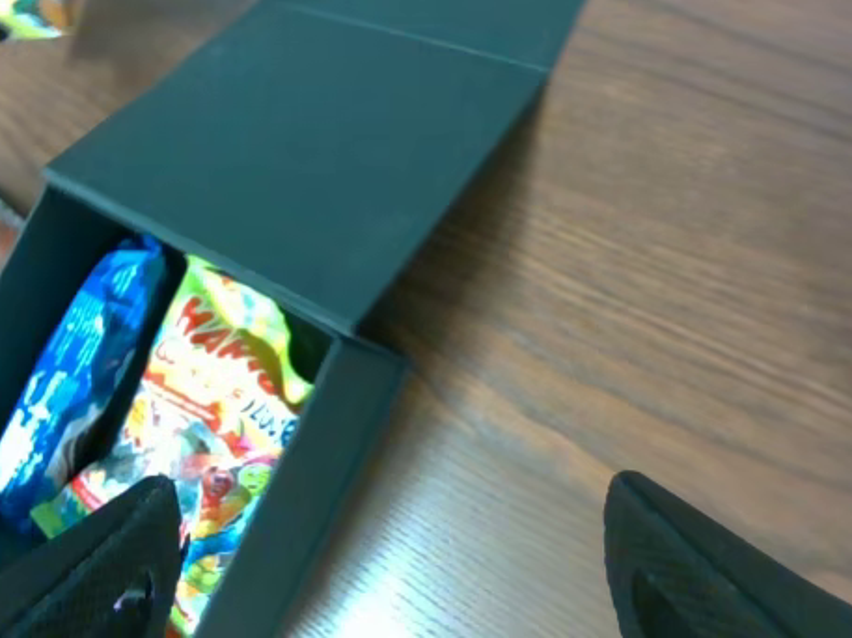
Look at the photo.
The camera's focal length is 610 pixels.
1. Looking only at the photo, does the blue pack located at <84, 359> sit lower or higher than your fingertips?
Higher.
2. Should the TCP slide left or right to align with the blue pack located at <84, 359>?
Left.
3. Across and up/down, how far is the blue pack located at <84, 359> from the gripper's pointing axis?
Left by 16.5 cm and down by 9.5 cm.
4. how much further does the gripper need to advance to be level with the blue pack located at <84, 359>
21.2 cm.
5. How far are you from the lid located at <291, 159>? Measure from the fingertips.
23.1 cm.
